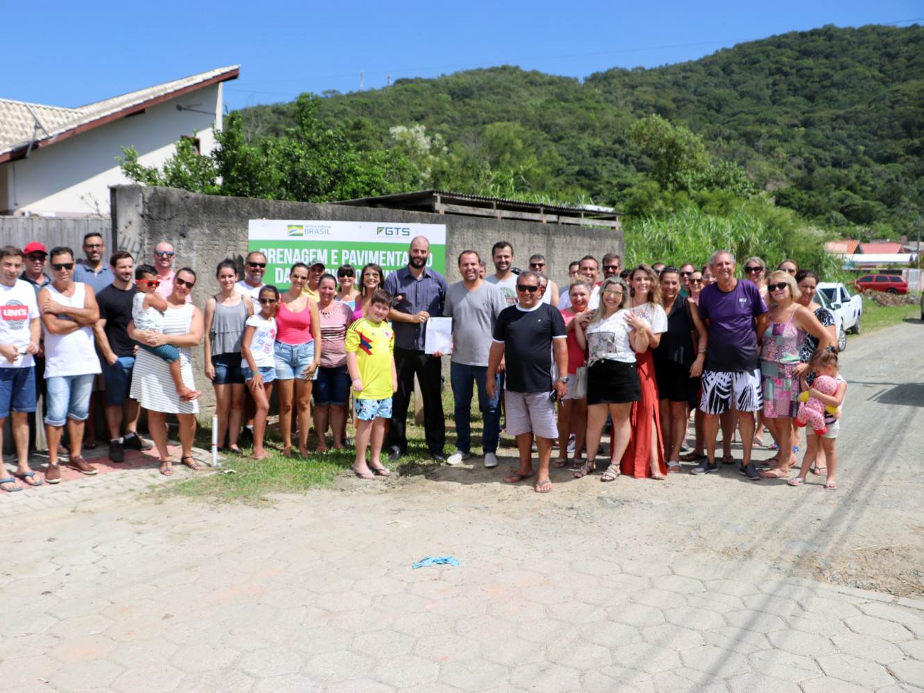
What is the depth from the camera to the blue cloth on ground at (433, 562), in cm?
502.3
